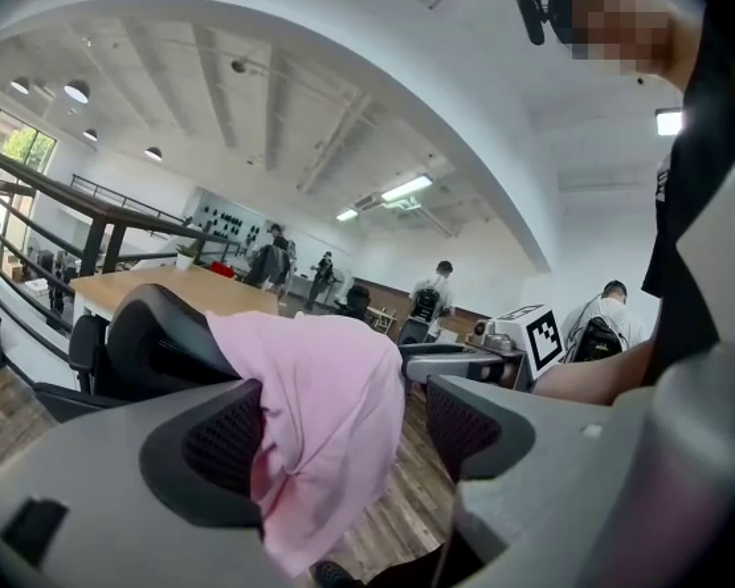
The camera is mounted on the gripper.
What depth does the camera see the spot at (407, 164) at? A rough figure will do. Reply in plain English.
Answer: In camera coordinates, the spot at (407, 164) has a depth of 10 feet.
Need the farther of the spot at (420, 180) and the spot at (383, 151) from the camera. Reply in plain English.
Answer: Depth comparison of the spot at (420, 180) and the spot at (383, 151): the farther is the spot at (383, 151).
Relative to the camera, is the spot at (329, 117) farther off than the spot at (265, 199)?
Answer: nope
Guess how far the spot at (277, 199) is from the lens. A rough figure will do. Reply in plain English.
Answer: Seen from the camera, the spot at (277, 199) lies at a depth of 17 feet.
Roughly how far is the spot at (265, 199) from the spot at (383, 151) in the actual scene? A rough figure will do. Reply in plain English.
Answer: distance from the spot at (265, 199) to the spot at (383, 151) is roughly 12 feet
